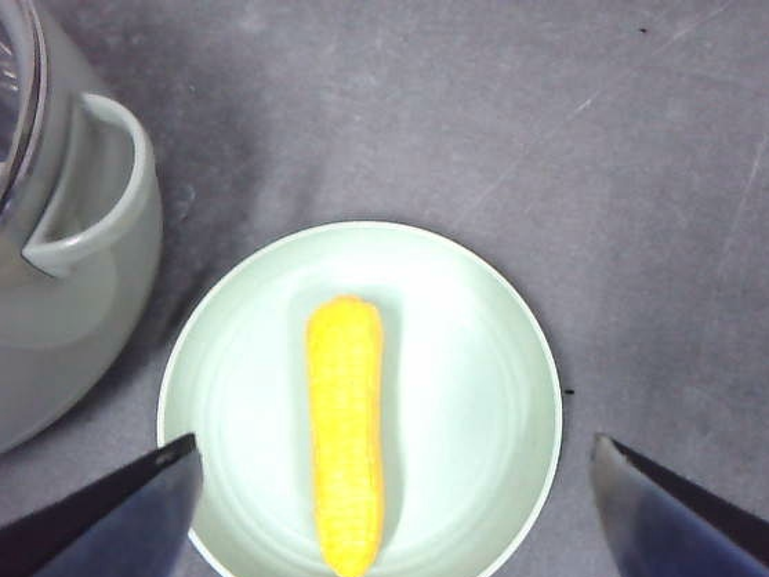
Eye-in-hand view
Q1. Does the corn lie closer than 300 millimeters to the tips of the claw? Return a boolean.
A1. true

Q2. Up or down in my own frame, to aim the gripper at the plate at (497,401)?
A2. down

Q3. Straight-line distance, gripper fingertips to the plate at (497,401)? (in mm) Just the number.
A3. 201

